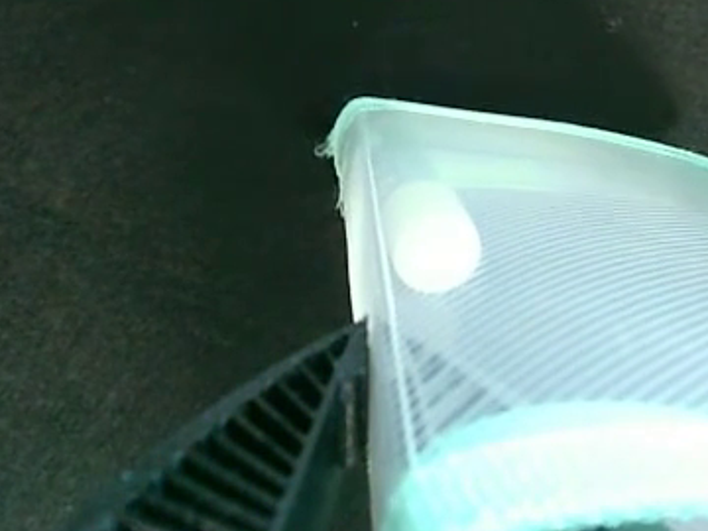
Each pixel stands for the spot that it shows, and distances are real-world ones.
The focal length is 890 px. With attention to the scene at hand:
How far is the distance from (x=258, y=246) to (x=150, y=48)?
0.056 meters

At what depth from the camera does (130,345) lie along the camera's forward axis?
239 mm

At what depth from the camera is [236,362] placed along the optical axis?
243mm

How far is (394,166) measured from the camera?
201 millimetres

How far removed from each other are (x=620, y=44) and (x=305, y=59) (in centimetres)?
8.2

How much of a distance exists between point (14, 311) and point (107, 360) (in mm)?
26

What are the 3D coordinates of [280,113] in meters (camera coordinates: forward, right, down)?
(0.226, -0.019, -0.038)

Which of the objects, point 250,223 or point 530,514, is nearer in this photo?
point 530,514

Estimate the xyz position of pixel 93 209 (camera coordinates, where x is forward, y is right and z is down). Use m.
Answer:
(0.230, -0.065, -0.014)

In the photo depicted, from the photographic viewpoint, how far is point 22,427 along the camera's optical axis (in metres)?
0.243

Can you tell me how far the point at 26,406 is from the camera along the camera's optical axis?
24.2cm

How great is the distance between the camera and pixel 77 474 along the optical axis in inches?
9.75

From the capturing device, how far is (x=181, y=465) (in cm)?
9.9

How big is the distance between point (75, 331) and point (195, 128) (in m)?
0.061

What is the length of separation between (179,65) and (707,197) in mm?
137

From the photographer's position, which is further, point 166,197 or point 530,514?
point 166,197

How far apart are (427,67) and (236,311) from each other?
81mm

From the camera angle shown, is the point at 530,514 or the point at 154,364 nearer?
the point at 530,514

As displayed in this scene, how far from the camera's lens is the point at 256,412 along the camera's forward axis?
0.112 meters

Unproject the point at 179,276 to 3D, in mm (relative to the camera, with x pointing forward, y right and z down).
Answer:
(235, -44, 3)

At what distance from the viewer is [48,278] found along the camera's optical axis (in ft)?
0.766
